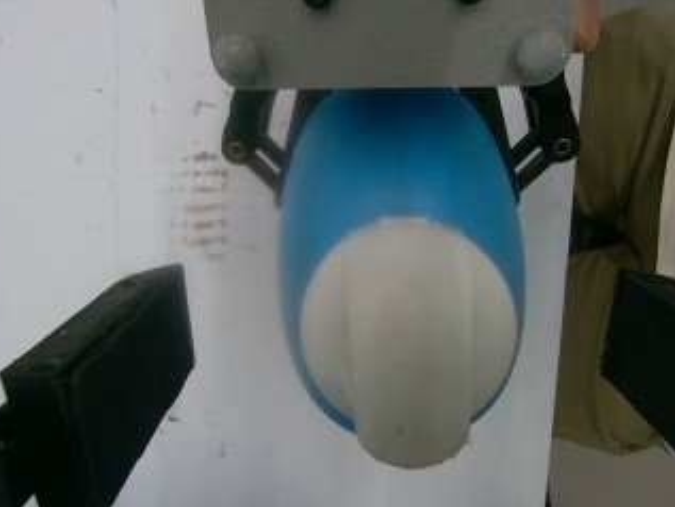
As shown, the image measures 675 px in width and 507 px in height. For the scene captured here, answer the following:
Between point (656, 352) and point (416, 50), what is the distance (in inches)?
2.59

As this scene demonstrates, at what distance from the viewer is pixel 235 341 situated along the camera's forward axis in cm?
31.4

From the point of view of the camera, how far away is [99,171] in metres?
0.314

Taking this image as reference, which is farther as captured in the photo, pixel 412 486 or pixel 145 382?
pixel 412 486

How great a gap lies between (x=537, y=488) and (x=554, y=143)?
0.274m

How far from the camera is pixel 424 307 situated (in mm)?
73

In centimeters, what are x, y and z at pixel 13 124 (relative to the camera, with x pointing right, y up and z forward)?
(-21.9, 8.8, 31.8)

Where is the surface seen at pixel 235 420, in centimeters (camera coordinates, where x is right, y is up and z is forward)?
(-7.0, -11.5, 31.8)

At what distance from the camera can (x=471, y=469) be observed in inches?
12.06

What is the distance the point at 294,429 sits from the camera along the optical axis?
315 mm

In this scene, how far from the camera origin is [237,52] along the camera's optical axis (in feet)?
0.223

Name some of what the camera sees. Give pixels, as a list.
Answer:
- white cap [412,344]

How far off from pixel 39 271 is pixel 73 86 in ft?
0.421

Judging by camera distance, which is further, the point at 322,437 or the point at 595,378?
the point at 595,378

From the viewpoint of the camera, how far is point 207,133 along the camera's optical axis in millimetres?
306

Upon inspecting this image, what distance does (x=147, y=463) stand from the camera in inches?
12.82

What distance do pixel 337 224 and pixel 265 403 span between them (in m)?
0.251

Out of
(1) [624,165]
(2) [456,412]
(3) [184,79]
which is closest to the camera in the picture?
(2) [456,412]
